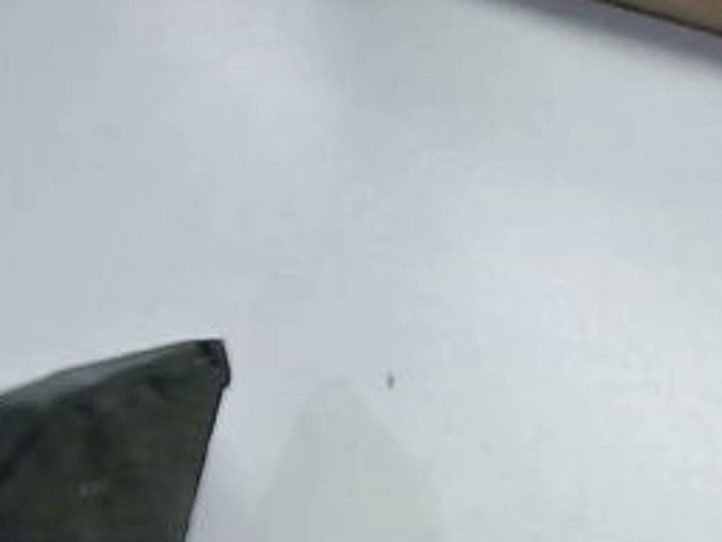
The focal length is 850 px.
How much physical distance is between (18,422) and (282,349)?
0.056 m

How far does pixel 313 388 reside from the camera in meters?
0.119

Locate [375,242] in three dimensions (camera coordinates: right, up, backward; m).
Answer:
(0.002, 0.004, -0.133)

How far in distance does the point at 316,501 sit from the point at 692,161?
7.7 centimetres

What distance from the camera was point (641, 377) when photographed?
11.0 cm

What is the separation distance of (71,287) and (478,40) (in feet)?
0.267

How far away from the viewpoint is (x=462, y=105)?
5.80 inches

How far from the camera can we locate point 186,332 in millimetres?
130

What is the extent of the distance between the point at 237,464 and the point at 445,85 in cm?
7.6

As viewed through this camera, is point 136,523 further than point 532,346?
No

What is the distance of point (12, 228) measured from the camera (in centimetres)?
15.1

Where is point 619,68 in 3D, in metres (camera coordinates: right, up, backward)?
(0.045, 0.035, -0.144)

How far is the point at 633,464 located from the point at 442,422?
25 millimetres

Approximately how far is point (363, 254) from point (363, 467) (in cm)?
3.6

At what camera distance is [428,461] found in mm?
108

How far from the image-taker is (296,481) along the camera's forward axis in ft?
0.362

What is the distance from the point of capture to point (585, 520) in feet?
0.326

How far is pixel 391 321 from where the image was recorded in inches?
4.86

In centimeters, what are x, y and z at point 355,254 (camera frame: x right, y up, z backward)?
(-0.1, 0.3, -13.2)
